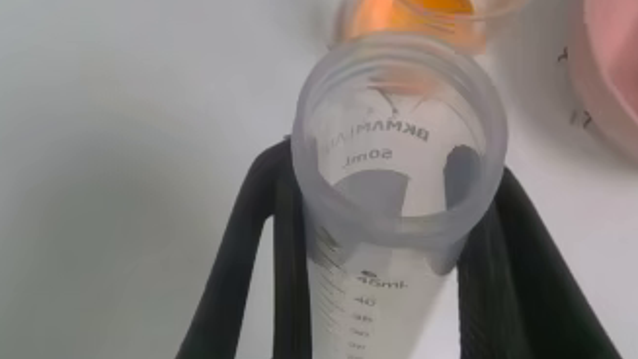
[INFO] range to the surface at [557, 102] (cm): 35.3
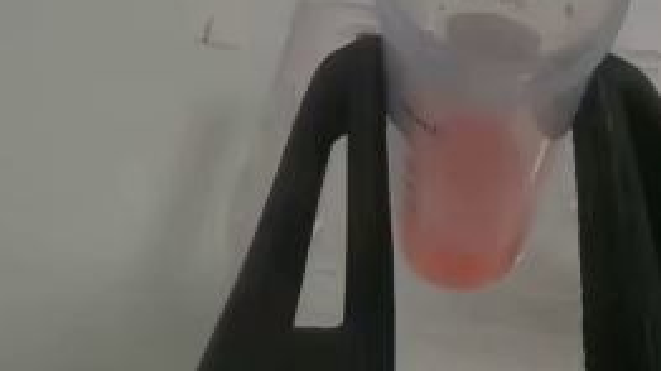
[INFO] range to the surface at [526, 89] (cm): 9.9
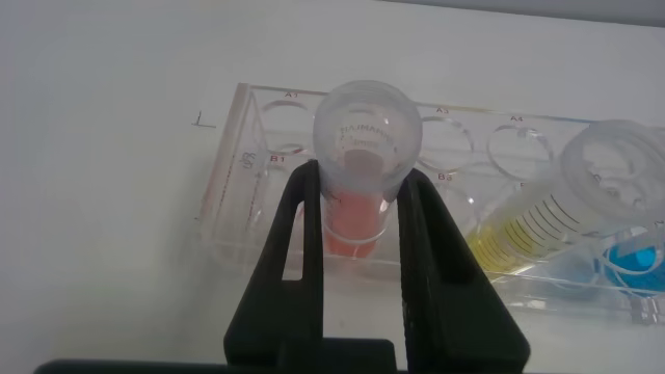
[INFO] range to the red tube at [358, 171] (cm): 10.3
